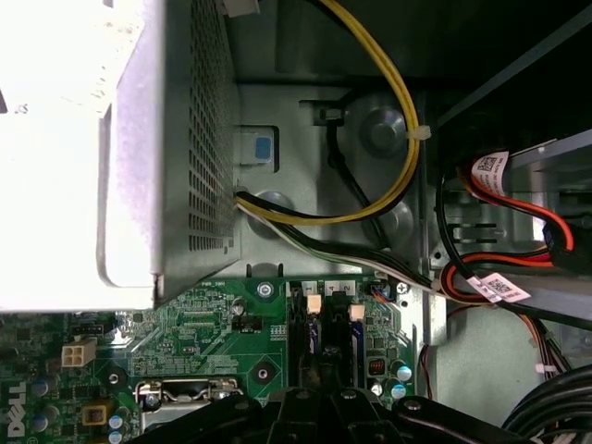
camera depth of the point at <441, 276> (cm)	17.6
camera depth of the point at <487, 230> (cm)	20.7
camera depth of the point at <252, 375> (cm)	18.9
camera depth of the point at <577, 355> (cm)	15.5
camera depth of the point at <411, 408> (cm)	10.0
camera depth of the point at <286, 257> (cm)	20.3
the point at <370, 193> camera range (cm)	20.9
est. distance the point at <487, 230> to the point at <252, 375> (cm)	15.2
